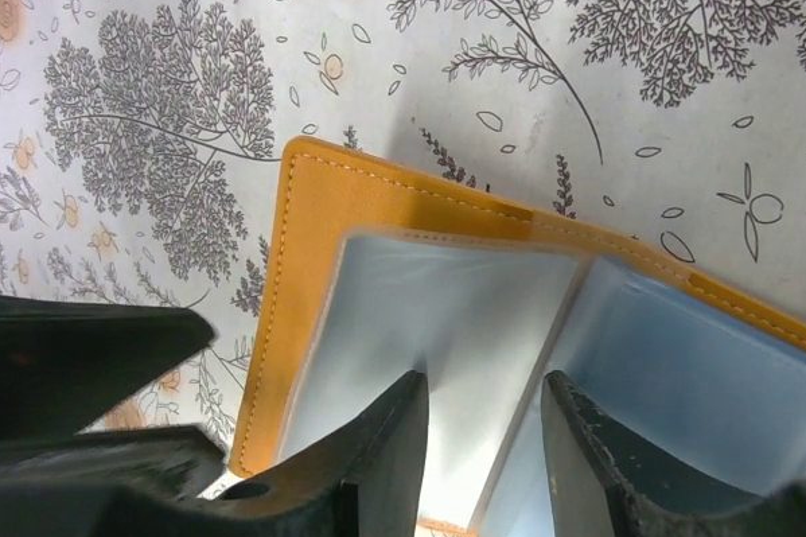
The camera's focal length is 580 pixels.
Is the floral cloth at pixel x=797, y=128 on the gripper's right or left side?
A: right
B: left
A
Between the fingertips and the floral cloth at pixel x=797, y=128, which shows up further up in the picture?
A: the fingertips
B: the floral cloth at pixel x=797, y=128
B
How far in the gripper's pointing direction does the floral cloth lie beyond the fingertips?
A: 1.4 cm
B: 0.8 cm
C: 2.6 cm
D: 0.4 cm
C
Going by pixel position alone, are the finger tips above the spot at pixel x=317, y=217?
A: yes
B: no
B
